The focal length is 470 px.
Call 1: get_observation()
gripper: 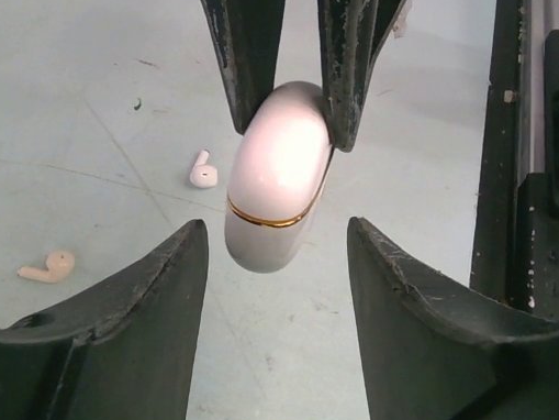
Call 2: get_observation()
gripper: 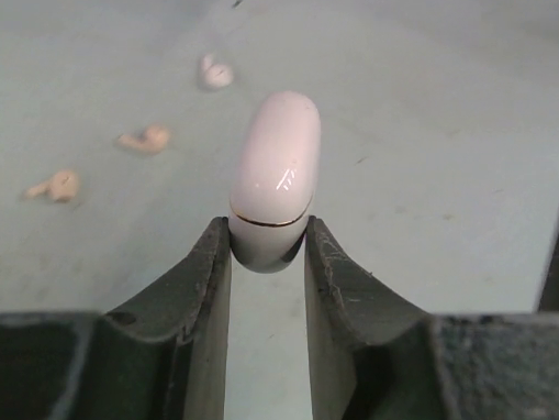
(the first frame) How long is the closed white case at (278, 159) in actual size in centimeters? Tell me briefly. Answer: Roughly 5.4cm at its longest.
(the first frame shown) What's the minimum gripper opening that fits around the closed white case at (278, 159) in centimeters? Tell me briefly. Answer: 2.4cm
